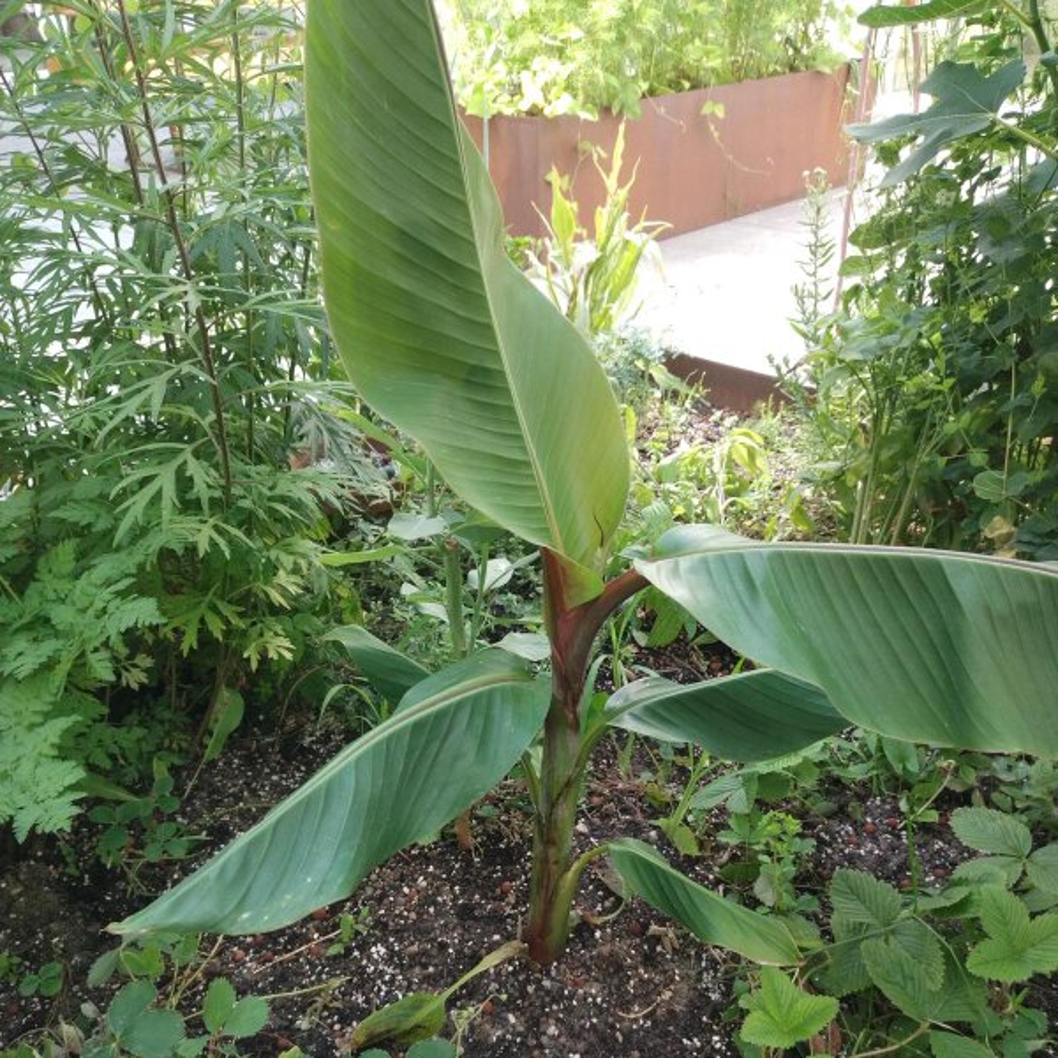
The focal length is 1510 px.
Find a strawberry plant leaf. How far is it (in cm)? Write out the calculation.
Pixel: (783, 1013)
Edge pixels: (746, 1009), (836, 1011)
Size in the image = √((836 − 746)² + (1011 − 1009)²) = 90 px
Actual size ≈ 7.1 cm
Depth = focal length × actual size / size in the image = 1510 × 7.1 / 90 = 119.1 cm
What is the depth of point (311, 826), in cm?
111.8
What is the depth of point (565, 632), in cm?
122.4
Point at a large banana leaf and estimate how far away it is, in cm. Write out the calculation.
Pixel: (365, 803)
Edge pixels: (111, 930), (542, 683)
Size in the image = √((542 − 111)² + (930 − 683)²) = 497 px
Actual size ≈ 37.3 cm
Depth = focal length × actual size / size in the image = 1510 × 37.3 / 497 = 113.3 cm
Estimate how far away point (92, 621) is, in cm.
129.4
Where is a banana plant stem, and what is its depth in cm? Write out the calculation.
Pixel: (565, 760)
Edge pixels: (543, 965), (558, 559)
Size in the image = √((558 − 543)² + (965 − 559)²) = 406 px
Actual size ≈ 34.3 cm
Depth = focal length × actual size / size in the image = 1510 × 34.3 / 406 = 127.6 cm
